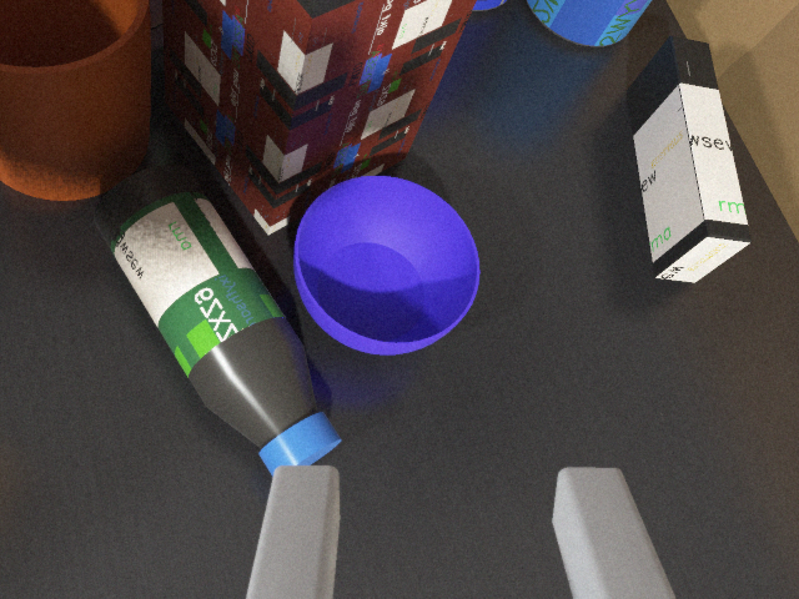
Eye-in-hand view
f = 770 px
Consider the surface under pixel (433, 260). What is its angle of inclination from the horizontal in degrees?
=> 58 deg
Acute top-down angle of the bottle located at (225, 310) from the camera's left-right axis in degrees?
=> 55 deg
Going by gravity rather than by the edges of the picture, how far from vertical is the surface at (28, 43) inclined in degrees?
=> 3 deg
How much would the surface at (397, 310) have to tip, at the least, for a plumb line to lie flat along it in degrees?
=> 90 deg
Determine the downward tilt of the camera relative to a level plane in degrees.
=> 62 deg
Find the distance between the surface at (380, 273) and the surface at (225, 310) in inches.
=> 3.5 inches
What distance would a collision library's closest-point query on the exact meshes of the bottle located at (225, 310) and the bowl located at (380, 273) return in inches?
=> 0.4 inches
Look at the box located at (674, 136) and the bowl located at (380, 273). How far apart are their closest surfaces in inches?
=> 4.6 inches
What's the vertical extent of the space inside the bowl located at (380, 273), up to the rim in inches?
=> 1.4 inches
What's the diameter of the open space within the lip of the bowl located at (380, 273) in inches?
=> 3.1 inches
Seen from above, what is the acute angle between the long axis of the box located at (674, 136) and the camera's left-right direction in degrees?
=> 90 deg
